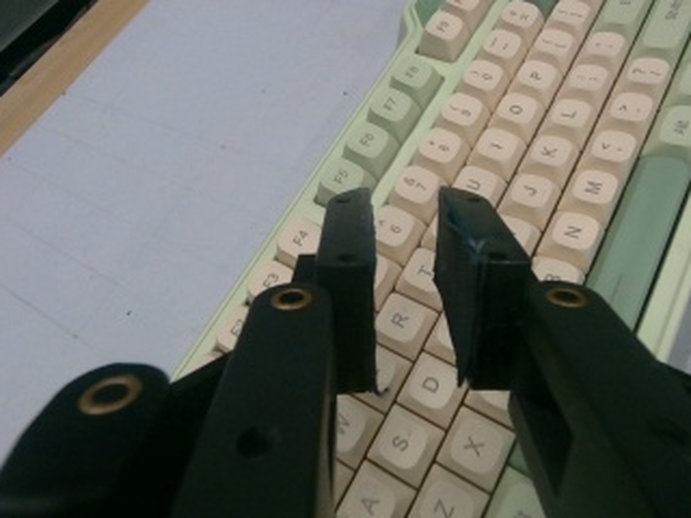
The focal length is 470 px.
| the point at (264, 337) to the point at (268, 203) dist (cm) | 17.1 |
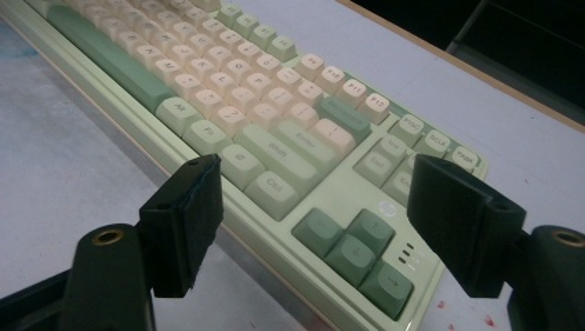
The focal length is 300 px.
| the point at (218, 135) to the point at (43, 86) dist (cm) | 12.8 |
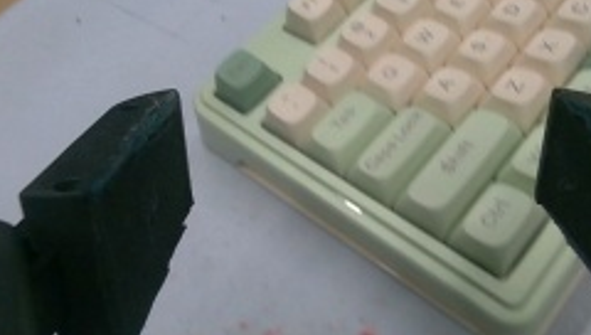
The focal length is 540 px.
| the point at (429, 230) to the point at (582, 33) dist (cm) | 8.1 |
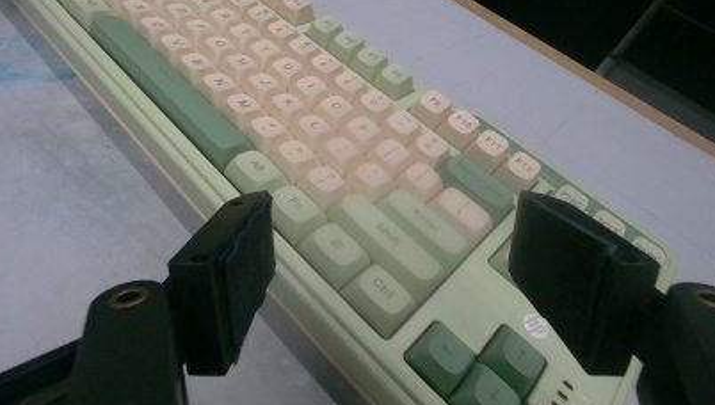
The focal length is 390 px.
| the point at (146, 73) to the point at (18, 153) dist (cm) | 6.3 |
